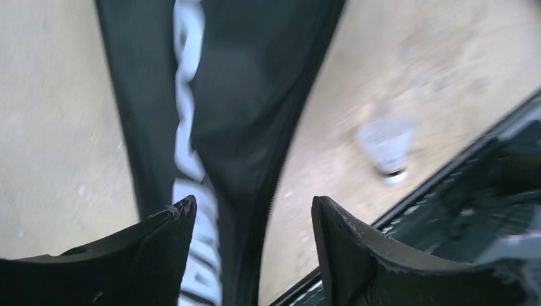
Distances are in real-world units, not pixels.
The spot at pixel (348, 57) and the spot at pixel (36, 28) sit about 315 millimeters from each other.
Along the camera's viewing axis, the spot at pixel (189, 85) is 269 millimeters out.
Going straight from the spot at pixel (189, 85) to the spot at pixel (354, 93) covers 190 millimeters.
Comparing the spot at pixel (36, 28) and the spot at pixel (348, 57), the smaller distance from the camera belongs to the spot at pixel (36, 28).
Looking at the spot at pixel (44, 76) and the spot at pixel (354, 93), what sits nearer the lens is the spot at pixel (44, 76).
